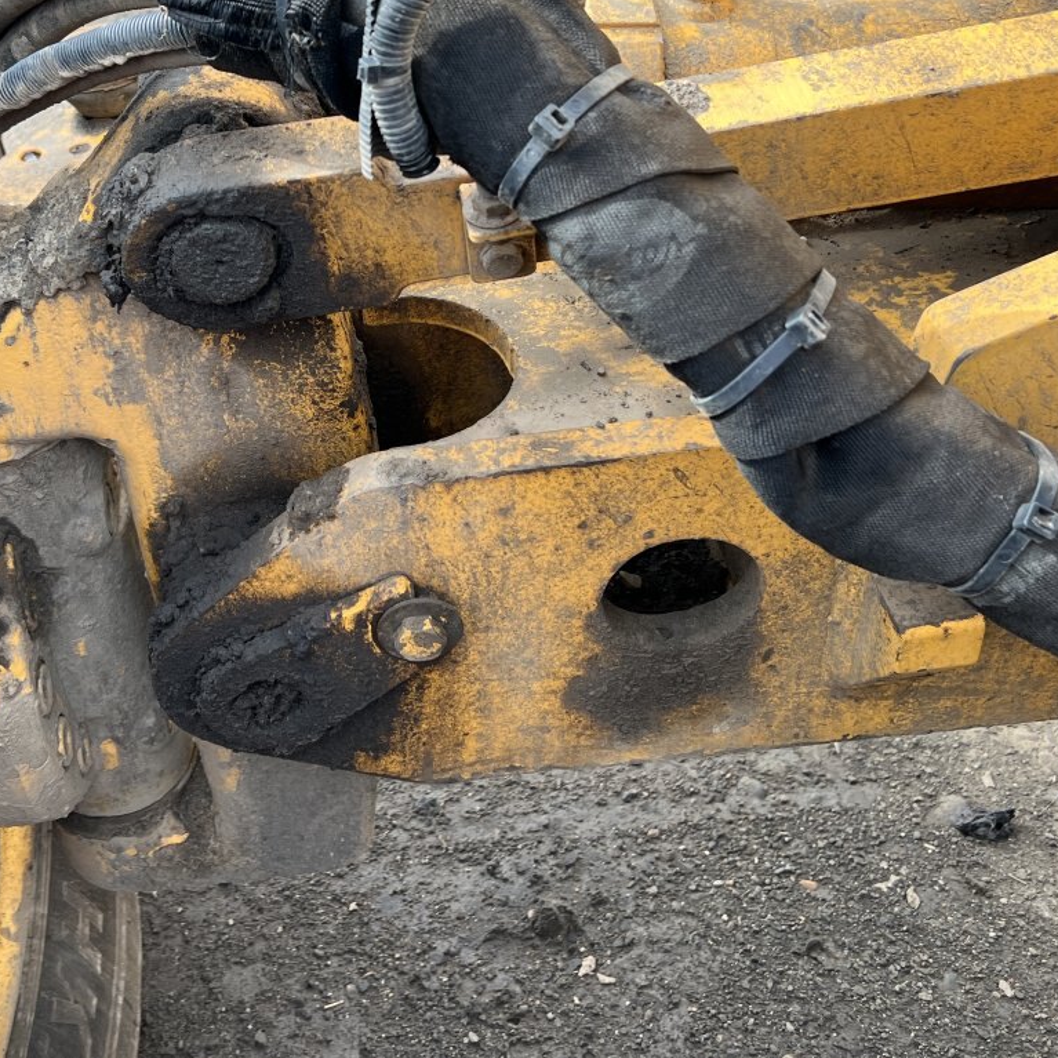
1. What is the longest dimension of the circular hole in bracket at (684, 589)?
10.1 centimetres
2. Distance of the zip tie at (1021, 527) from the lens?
114.9 centimetres
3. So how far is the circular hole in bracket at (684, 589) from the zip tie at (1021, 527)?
37.8 centimetres
